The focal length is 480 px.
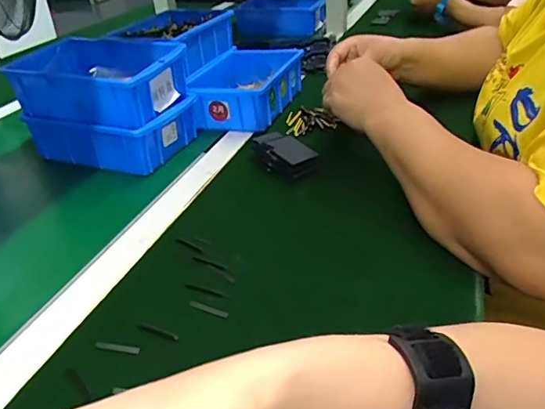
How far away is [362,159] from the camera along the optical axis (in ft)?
1.98

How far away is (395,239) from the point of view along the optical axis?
500 millimetres

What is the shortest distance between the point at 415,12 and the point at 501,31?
3.748 ft

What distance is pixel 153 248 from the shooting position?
0.47 m

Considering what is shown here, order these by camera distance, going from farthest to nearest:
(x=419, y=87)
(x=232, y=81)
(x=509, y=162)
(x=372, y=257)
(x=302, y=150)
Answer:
1. (x=232, y=81)
2. (x=419, y=87)
3. (x=302, y=150)
4. (x=372, y=257)
5. (x=509, y=162)

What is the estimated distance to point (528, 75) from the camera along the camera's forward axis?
1.586 feet

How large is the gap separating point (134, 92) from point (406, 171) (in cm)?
31.5

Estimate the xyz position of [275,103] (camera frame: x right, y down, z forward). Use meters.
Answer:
(0.004, -0.154, 0.738)

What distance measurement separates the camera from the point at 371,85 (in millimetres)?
530

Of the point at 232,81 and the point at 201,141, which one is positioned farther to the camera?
the point at 232,81

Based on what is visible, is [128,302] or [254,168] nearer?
[128,302]

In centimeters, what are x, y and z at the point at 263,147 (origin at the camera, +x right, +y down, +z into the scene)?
(-1.1, -7.1, 60.0)

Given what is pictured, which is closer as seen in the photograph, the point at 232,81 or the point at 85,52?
the point at 85,52

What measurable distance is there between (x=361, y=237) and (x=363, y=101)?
14.7 centimetres

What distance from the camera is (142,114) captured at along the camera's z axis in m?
0.57

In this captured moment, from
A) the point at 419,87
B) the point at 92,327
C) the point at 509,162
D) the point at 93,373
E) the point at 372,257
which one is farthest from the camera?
the point at 419,87

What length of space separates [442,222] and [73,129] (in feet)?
1.51

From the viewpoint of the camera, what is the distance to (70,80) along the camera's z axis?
0.57m

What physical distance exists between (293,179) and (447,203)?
0.654ft

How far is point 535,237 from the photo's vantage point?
35.9 centimetres

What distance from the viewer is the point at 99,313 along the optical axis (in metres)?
0.39

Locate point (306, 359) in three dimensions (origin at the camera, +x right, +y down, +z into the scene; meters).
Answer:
(0.015, 0.069, 0.217)

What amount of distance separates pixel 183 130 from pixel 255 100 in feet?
0.36
